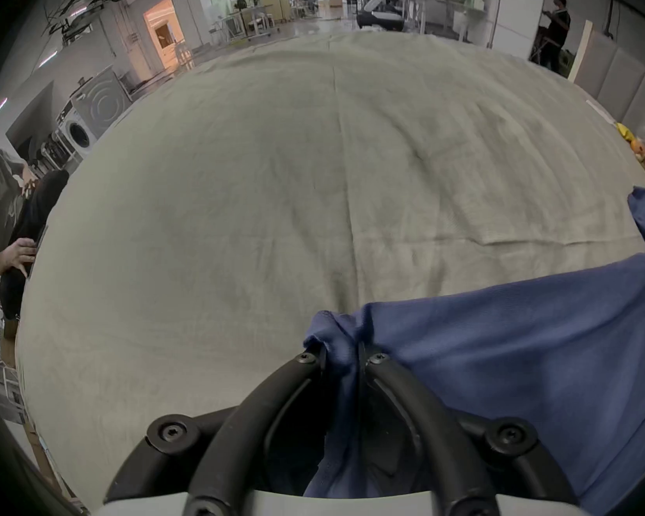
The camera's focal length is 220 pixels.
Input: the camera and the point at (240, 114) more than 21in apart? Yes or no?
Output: No
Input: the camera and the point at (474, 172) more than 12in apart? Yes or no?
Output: No
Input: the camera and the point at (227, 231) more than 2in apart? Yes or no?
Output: Yes
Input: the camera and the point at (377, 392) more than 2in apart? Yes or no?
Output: Yes
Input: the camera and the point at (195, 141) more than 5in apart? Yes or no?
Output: Yes
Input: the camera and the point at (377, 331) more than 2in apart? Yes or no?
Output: Yes
